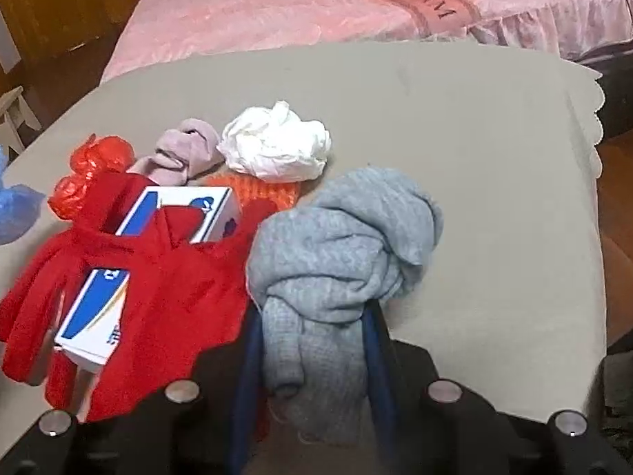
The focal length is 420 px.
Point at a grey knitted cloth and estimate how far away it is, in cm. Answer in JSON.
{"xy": [363, 239], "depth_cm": 12.3}
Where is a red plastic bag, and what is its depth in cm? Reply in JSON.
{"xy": [98, 154], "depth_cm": 29.1}
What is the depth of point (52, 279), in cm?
18.4
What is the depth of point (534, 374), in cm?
15.3
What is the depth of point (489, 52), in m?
0.36
